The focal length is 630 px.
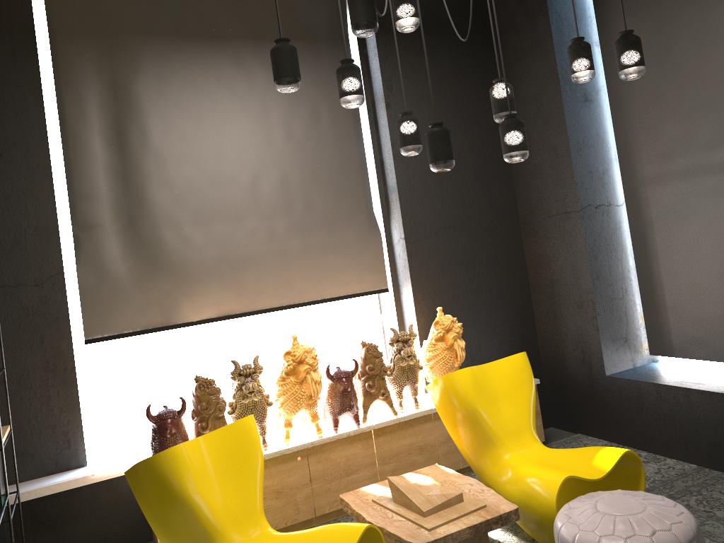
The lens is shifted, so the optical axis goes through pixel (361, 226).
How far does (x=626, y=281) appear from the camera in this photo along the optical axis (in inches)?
185

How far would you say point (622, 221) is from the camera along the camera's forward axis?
15.6ft

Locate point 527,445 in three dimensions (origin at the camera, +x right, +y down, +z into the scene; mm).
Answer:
(940, 1246, 3560)

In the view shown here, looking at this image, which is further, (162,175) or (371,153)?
(371,153)

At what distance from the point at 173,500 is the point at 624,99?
13.1 feet

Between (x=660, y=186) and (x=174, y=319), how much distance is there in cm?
351

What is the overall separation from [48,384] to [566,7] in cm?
444

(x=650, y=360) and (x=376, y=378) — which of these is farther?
(x=650, y=360)

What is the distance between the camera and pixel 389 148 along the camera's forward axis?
479 centimetres

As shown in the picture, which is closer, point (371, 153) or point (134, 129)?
point (134, 129)

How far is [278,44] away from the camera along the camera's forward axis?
2769 mm

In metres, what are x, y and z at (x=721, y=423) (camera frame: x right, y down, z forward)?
(2.16, 1.18, 3.75)

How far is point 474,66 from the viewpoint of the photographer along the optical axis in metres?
5.17

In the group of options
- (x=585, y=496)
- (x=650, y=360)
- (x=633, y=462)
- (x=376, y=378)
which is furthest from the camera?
(x=650, y=360)

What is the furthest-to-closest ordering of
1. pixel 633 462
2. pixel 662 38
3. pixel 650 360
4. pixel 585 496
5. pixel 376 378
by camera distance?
pixel 650 360
pixel 662 38
pixel 376 378
pixel 633 462
pixel 585 496

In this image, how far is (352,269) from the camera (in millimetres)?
4754

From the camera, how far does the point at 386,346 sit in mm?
5091

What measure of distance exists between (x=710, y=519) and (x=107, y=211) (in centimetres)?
391

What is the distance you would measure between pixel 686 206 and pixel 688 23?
121 centimetres

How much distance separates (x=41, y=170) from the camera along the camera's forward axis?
3926 millimetres

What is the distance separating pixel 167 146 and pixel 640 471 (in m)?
3.46

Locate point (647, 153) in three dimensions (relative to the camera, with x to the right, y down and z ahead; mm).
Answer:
(2061, -523, 4517)

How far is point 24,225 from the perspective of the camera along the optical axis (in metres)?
3.86
